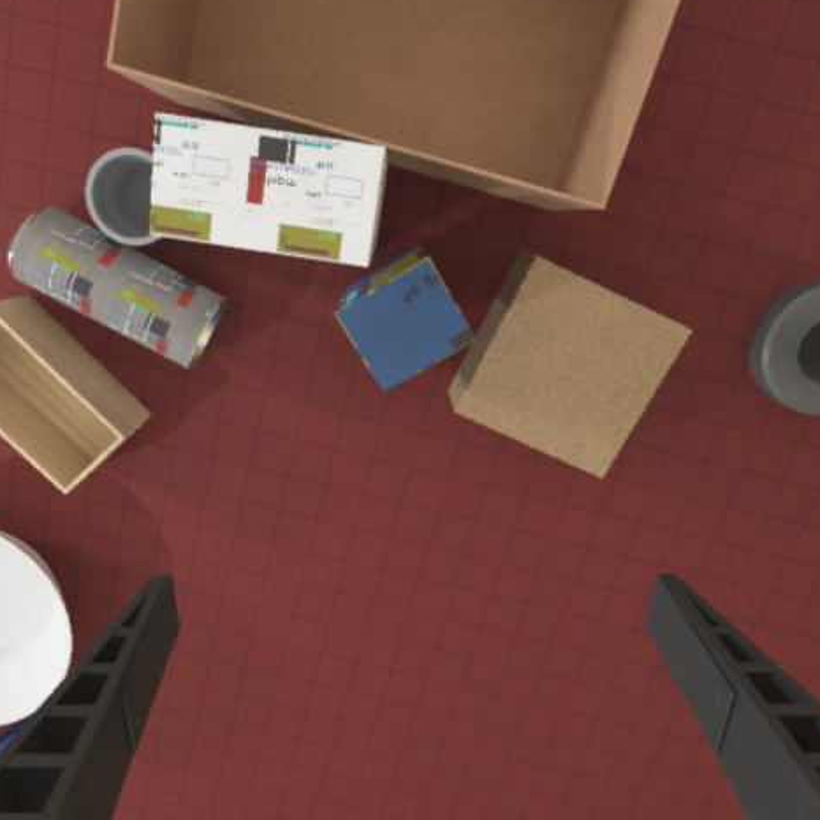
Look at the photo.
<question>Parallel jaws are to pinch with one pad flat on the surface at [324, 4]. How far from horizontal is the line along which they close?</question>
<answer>90°.</answer>
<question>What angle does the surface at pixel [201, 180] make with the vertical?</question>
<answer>90°.</answer>
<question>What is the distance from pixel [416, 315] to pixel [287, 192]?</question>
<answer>9 cm.</answer>
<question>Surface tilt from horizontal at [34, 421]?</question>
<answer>90°.</answer>
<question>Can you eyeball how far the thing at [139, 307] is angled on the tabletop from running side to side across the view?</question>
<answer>30°.</answer>
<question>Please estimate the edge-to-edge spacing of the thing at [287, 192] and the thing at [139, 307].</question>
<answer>4 cm.</answer>
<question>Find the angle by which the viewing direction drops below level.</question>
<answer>73°.</answer>
